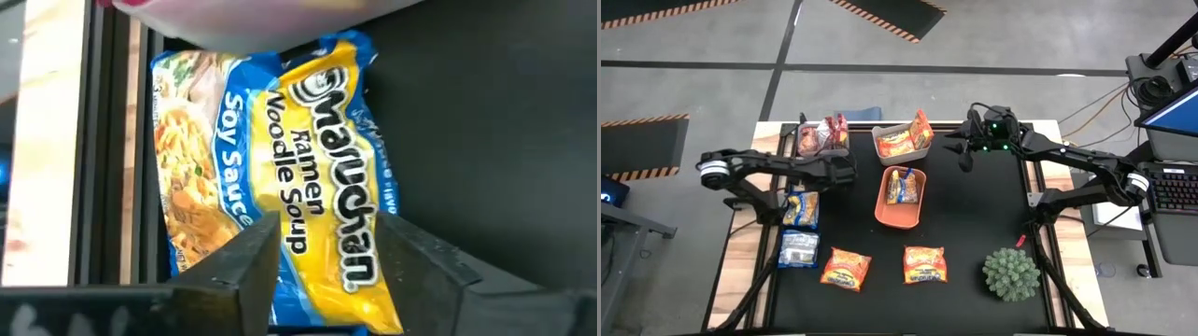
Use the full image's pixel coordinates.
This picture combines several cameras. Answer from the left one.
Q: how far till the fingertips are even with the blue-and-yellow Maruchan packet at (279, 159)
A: Something like 1.3 cm.
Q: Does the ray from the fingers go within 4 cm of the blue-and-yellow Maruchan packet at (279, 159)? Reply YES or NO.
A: YES.
